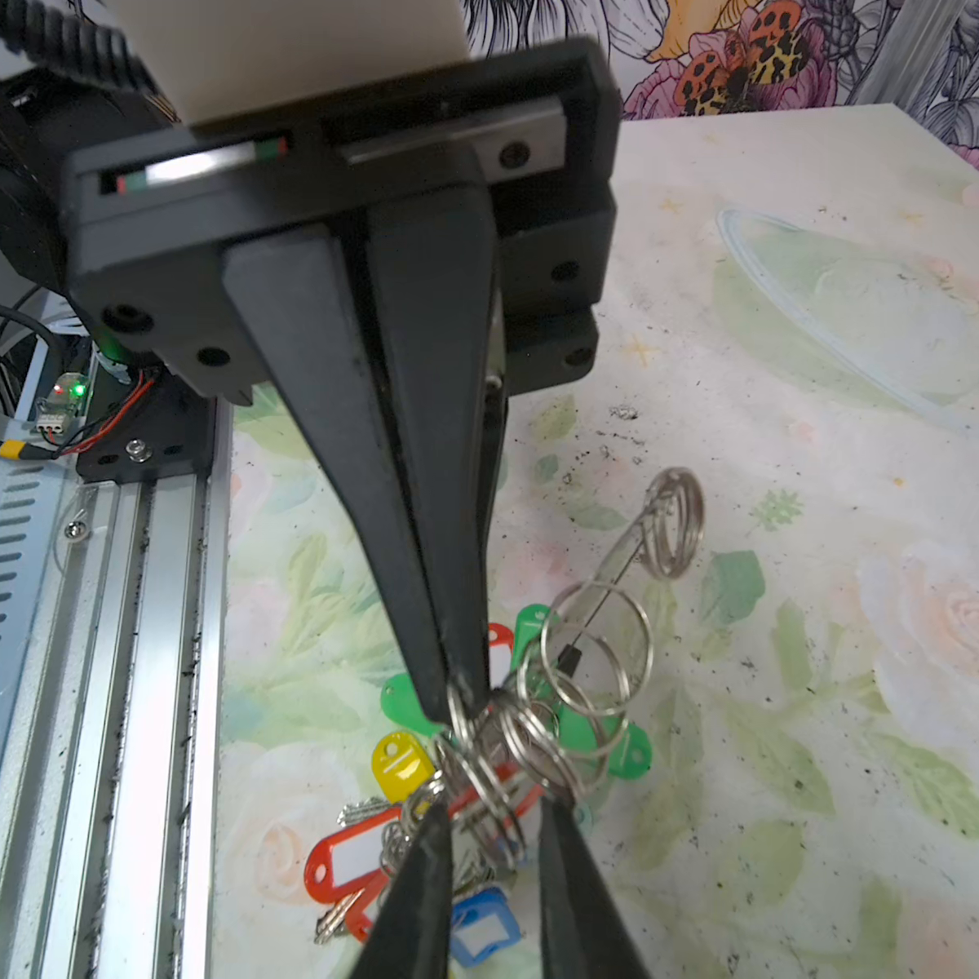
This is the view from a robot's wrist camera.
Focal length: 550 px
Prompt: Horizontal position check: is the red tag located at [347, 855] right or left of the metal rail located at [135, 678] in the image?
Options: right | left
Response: right

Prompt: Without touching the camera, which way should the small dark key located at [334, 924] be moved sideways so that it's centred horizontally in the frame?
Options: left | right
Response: right

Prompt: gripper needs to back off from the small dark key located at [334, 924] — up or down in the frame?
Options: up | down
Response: up

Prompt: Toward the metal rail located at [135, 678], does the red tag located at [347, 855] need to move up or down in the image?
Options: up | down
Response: up

